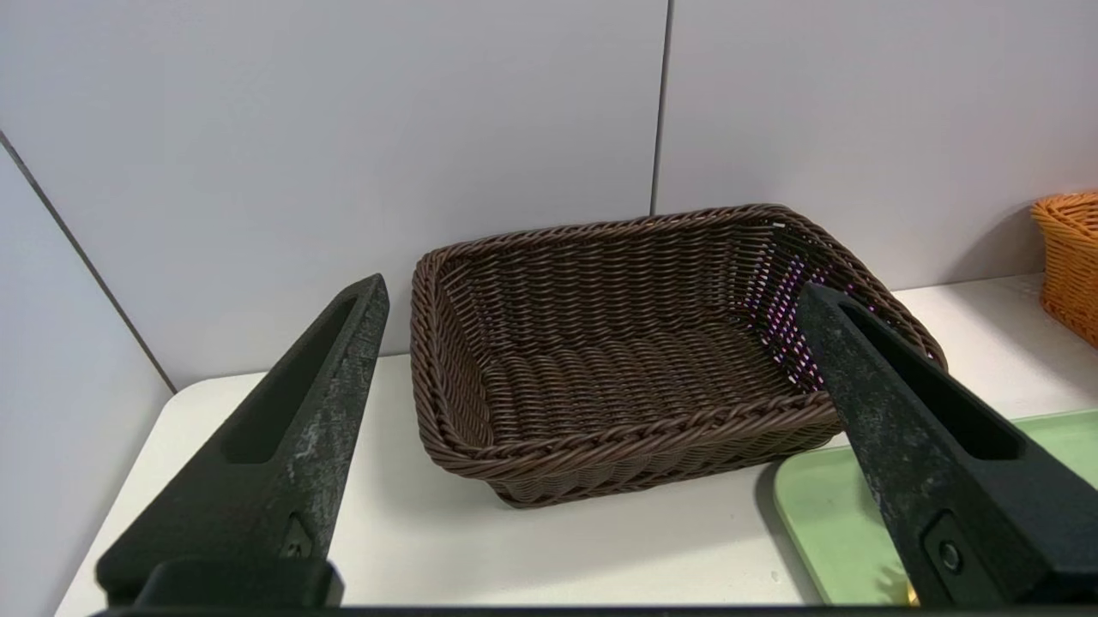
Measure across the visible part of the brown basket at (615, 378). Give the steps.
Actual size ≈ 18.8 cm
Opposite edges: (652, 217), (694, 476)
Size in pixels = √((694 - 652)² + (476 - 217)²) = 262 px
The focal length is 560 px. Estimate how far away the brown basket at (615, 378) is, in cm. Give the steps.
Distance = focal length · actual size / size in pixels = 560 · 18.8 / 262 = 40.2 cm
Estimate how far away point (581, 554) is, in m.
0.331
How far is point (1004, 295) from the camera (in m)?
0.505
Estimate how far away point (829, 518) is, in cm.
33.5
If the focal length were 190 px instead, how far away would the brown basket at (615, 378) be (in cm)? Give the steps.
Distance = focal length · actual size / size in pixels = 190 · 18.8 / 262 = 13.6 cm
